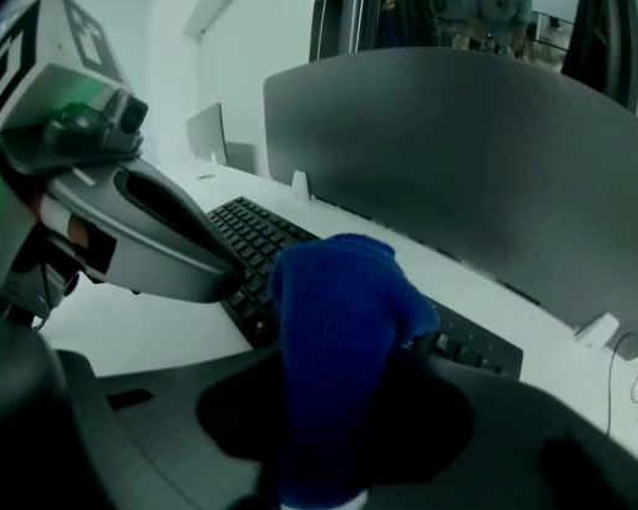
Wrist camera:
Please compare pixel 367,124 and the blue cloth at 338,305 and say which is nearer to the camera.
1. the blue cloth at 338,305 2. pixel 367,124
1
Is pixel 214,246 more than 21 centimetres from where the picture was taken?
1. Yes 2. No
2
Estimate the distance between the camera and pixel 239,329.
1. 44.6 centimetres 2. 79.4 centimetres 3. 25.1 centimetres 4. 14.1 centimetres
4
How far does the camera sit from pixel 232,213?
1. 9.1 centimetres 2. 15.9 centimetres 3. 27.9 centimetres 4. 48.9 centimetres
3
Find the depth of pixel 491,361.
1. 37.6 centimetres 2. 9.1 centimetres 3. 23.4 centimetres 4. 14.6 centimetres
2
distance from camera to pixel 394,278?
1. 3.5 centimetres 2. 5.1 centimetres 3. 7.3 centimetres
3
